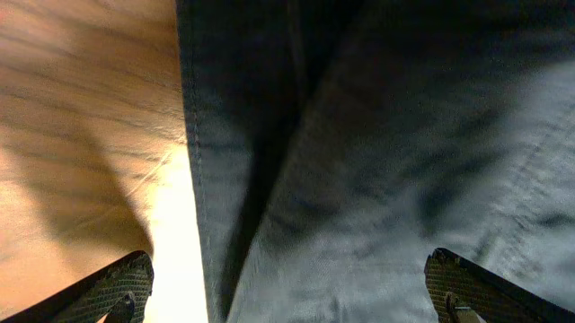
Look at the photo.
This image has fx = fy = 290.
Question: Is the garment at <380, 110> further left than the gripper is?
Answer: no

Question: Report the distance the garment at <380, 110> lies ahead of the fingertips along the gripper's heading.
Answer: about 0.026 metres

